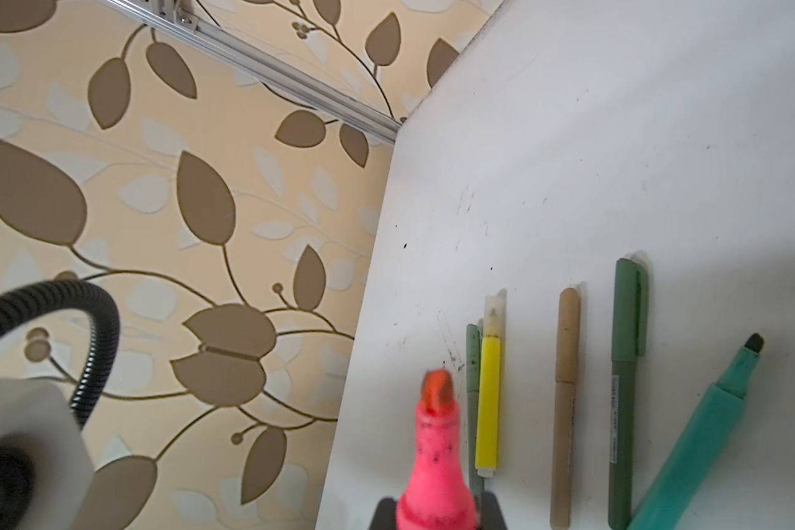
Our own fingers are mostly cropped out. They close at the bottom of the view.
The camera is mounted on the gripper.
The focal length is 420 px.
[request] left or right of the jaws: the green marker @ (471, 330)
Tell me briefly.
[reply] Going by the photo, right.
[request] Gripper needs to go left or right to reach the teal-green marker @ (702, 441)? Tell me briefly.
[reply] My answer: right.
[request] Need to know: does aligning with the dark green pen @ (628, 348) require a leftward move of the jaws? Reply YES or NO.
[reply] NO.
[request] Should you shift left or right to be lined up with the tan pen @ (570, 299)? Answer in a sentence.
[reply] I'm going with right.
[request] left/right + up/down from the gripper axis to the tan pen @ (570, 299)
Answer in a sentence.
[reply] The sideways and vertical offset from the gripper's axis to the tan pen @ (570, 299) is 0.091 m to the right and 0.042 m down.
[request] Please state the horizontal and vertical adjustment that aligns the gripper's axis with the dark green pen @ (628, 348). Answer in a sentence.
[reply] To center the dark green pen @ (628, 348) on the tool axis, the gripper moves 0.108 m to the right and 0.044 m down.
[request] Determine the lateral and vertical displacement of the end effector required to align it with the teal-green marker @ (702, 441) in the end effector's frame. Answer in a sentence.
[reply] You'd move 0.122 m to the right and 0.054 m down.
